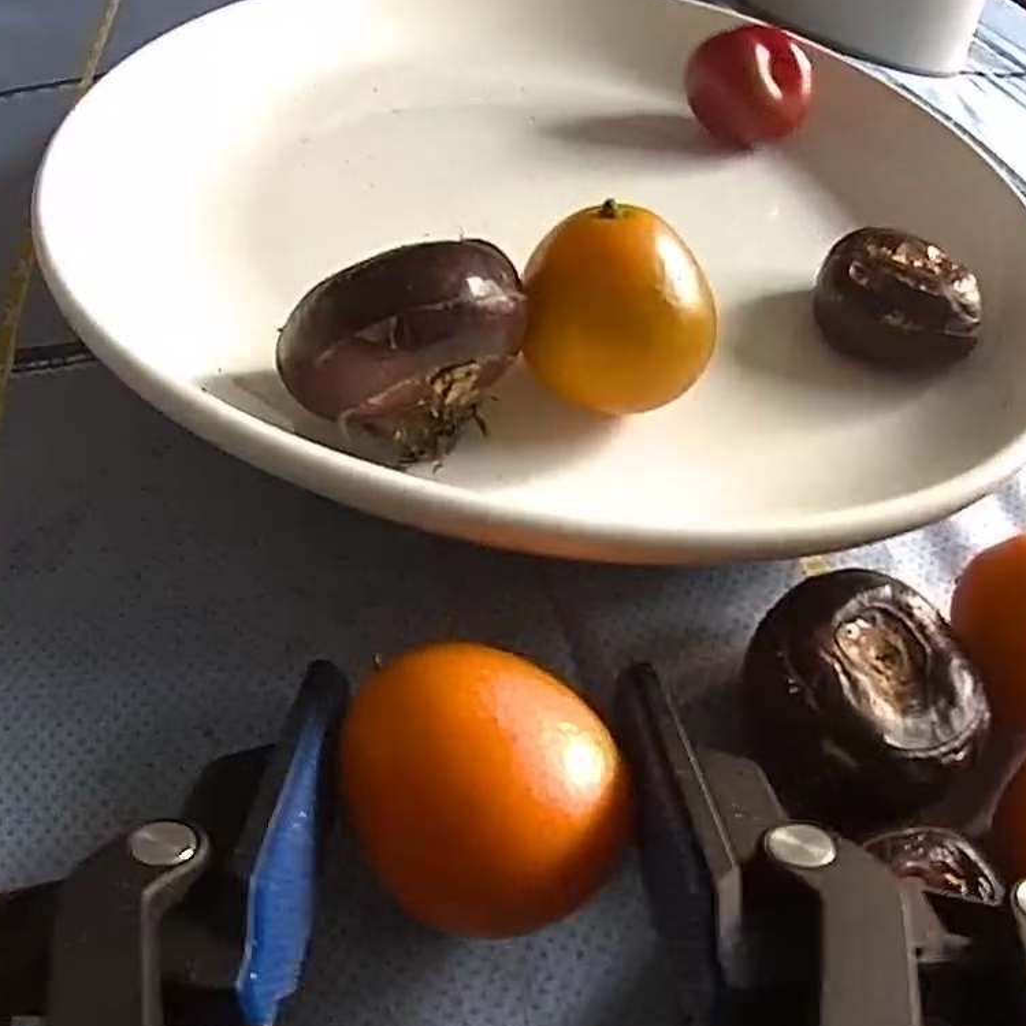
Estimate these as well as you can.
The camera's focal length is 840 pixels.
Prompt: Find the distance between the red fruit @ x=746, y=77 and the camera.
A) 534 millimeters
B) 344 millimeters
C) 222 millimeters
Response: C

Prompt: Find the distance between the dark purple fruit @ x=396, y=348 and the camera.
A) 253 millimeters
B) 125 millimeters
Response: B

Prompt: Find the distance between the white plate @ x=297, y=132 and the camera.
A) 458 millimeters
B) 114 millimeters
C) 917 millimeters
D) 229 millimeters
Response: D

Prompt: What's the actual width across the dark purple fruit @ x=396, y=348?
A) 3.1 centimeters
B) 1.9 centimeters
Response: A

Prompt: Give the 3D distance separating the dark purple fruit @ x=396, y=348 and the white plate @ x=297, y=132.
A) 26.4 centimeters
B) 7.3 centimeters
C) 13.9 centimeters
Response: C

